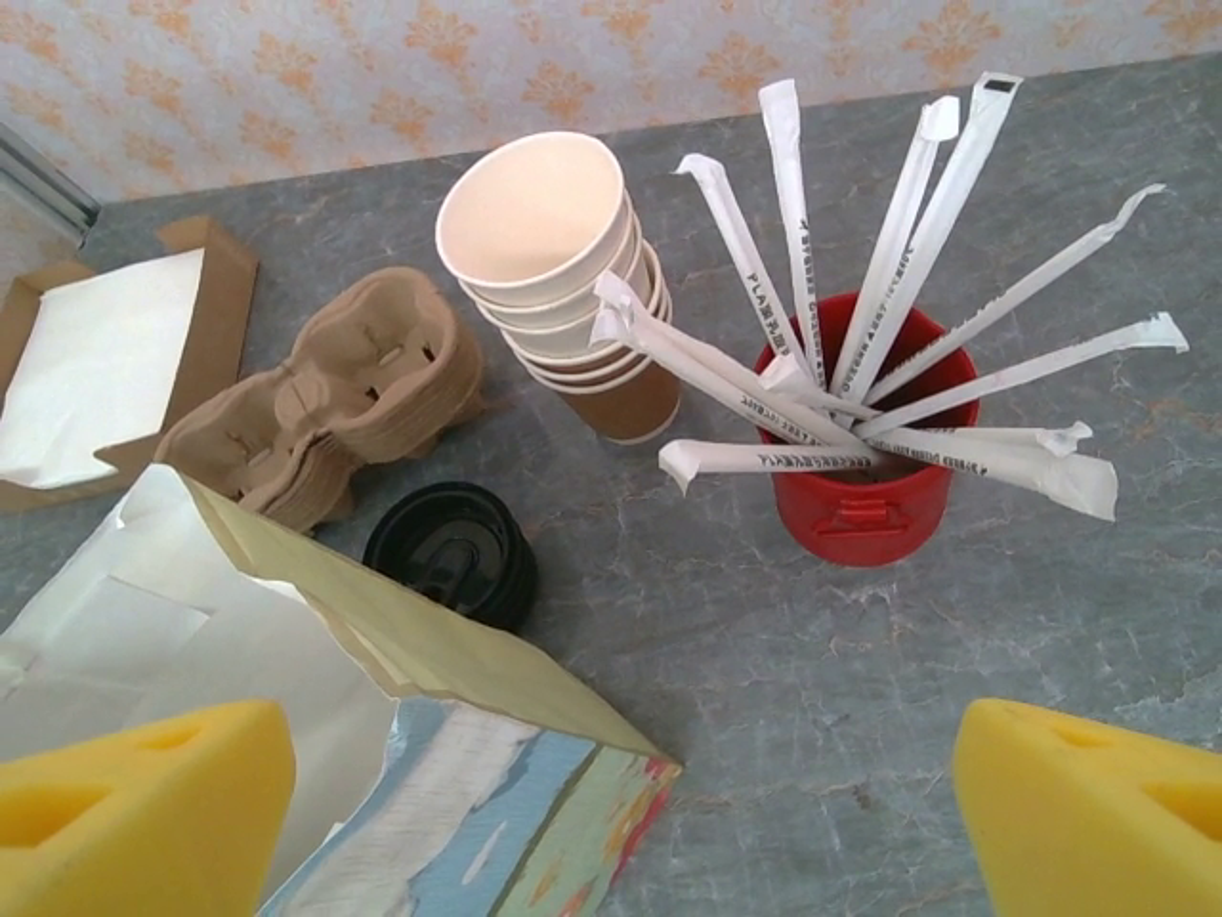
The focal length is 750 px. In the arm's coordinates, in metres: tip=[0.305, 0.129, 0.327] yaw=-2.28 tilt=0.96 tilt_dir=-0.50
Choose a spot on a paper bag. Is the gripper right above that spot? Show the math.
Paper bag: at (472, 782)
Spot straight below the gripper: (805, 810)
Error right in the picture ≈ -0.067 m
Error up in the picture ≈ 0.001 m
Picture right, in the arm's axes = (cos(yaw), sin(yaw)) = (cos(-2.28), sin(-2.28)) = (-0.651, -0.759)
Picture up, in the arm's axes = (-sin(yaw), cos(yaw)) = (0.759, -0.651)
Move = error right × picture right + error up × picture up = -0.067 × (-0.651, -0.759) + 0.001 × (0.759, -0.651) = (0.044, 0.050) m
Goal = tip + move = (0.305, 0.129) + (0.044, 0.050) = (0.349, 0.179) m
Length of the move = √(0.044² + 0.050²) = 0.067 m
Lined up (within 0.02 m)? 0.067 ≥ 0.02, so no
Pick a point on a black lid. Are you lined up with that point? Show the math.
Black lid: at (451, 543)
Spot straight below the gripper: (805, 810)
Error right in the picture ≈ -0.181 m
Error up in the picture ≈ 0.140 m
Picture right, in the arm's axes = (cos(yaw), sin(yaw)) = (cos(-2.28), sin(-2.28)) = (-0.651, -0.759)
Picture up, in the arm's axes = (-sin(yaw), cos(yaw)) = (0.759, -0.651)
Move = error right × picture right + error up × picture up = -0.181 × (-0.651, -0.759) + 0.140 × (0.759, -0.651) = (0.224, 0.046) m
Goal = tip + move = (0.305, 0.129) + (0.224, 0.046) = (0.529, 0.175) m
Length of the move = √(0.224² + 0.046²) = 0.229 m
Lined up (within 0.02 m)? 0.229 ≥ 0.02, so no
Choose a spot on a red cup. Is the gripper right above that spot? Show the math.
Red cup: at (850, 524)
Spot straight below the gripper: (805, 810)
Error right in the picture ≈ 0.038 m
Error up in the picture ≈ 0.113 m
Picture right, in the arm's axes = (cos(yaw), sin(yaw)) = (cos(-2.28), sin(-2.28)) = (-0.651, -0.759)
Picture up, in the arm's axes = (-sin(yaw), cos(yaw)) = (0.759, -0.651)
Move = error right × picture right + error up × picture up = 0.038 × (-0.651, -0.759) + 0.113 × (0.759, -0.651) = (0.061, -0.102) m
Goal = tip + move = (0.305, 0.129) + (0.061, -0.102) = (0.366, 0.027) m
Length of the move = √(0.061² + (-0.102)²) = 0.119 m
Lined up (within 0.02 m)? 0.119 ≥ 0.02, so no
